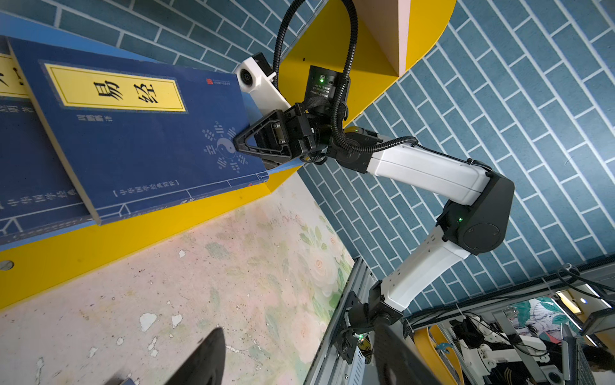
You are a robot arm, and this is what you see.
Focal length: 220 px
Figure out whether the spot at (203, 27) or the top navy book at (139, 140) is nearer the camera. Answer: The top navy book at (139, 140)
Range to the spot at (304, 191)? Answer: Approx. 79.0cm
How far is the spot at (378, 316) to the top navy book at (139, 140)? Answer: Approx. 52.6cm
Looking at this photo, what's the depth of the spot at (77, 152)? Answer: Approx. 15.2cm
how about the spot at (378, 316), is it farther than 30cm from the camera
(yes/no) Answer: Yes
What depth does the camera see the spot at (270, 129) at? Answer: Approx. 28.5cm
